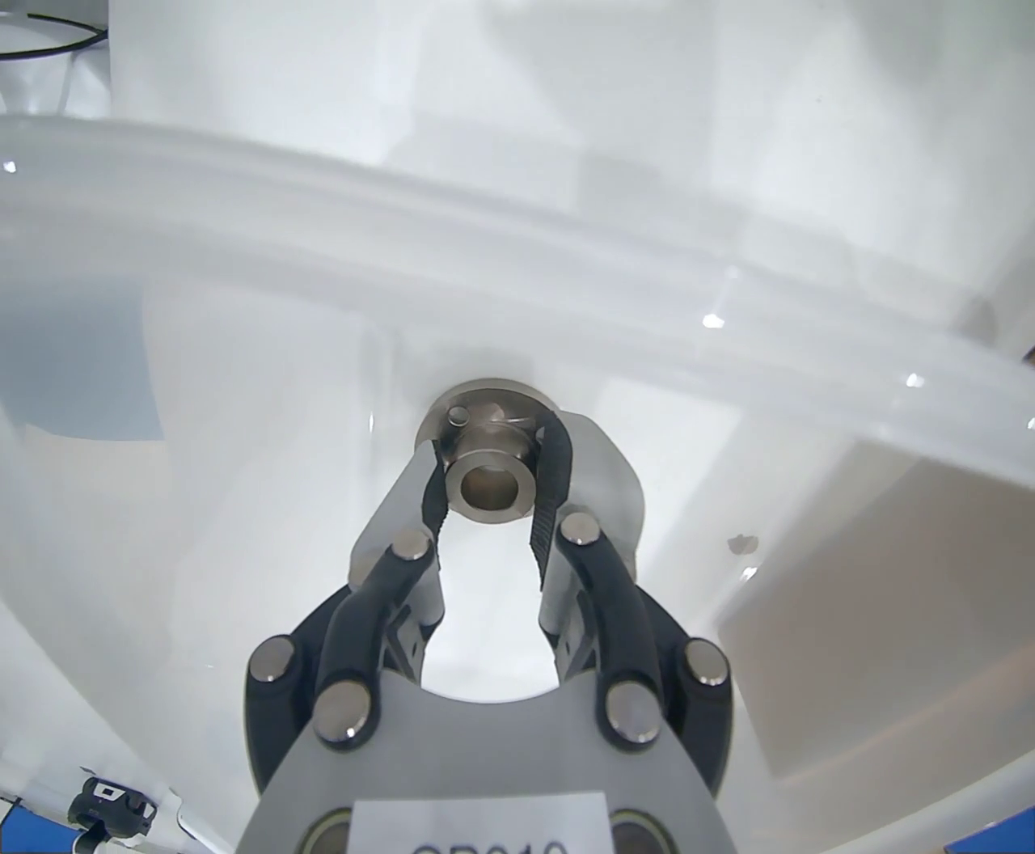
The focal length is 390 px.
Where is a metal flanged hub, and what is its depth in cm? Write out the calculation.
Pixel: (483, 422)
Opposite edges: (465, 516), (495, 379)
Size in the image = sqrt((495 - 465)**2 + (516 - 379)**2) = 140 px
True size ~ 4.5 cm
Depth = focal length * true size / size in the image = 390 * 4.5 / 140 = 12.5 cm
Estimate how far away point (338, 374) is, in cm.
13.5
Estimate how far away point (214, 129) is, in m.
0.096
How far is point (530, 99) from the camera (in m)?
0.090
